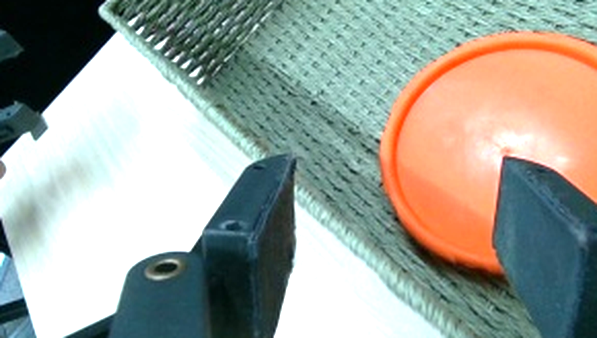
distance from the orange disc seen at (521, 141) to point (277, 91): 21.2 centimetres
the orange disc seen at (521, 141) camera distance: 23.8 centimetres
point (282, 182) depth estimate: 9.1 centimetres
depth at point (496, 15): 30.1 centimetres
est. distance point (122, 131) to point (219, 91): 13.6 centimetres
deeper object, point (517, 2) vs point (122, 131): point (122, 131)
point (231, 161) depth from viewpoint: 38.7 centimetres
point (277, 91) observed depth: 38.6 centimetres
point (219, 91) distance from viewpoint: 42.4 centimetres
